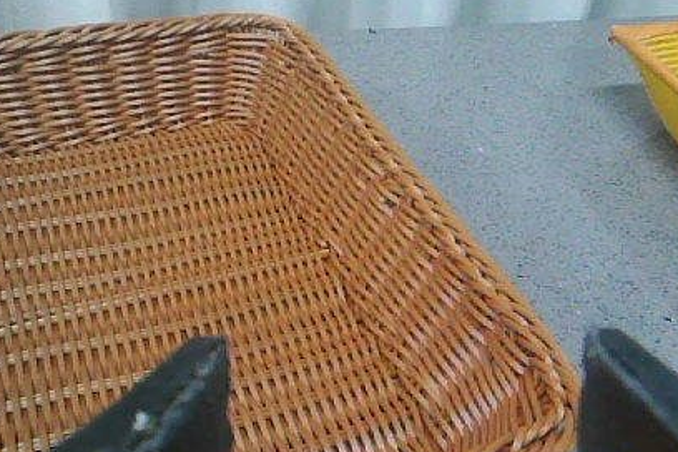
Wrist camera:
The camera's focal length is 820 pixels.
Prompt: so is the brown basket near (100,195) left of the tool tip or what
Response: yes

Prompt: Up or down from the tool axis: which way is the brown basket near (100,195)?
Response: down

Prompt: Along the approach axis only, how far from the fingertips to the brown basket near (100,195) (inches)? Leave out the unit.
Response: 11.7

